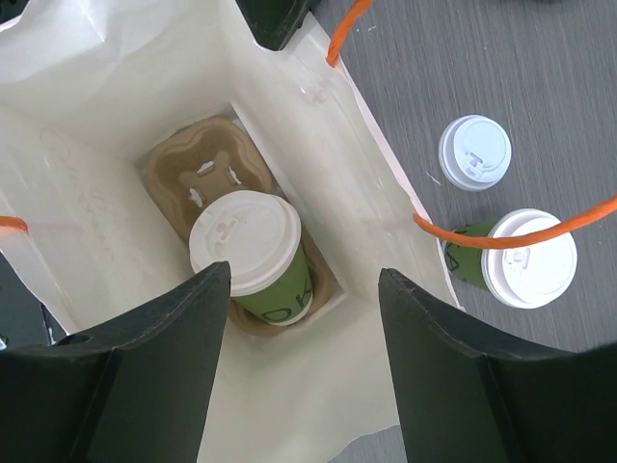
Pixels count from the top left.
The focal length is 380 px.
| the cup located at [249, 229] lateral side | left |
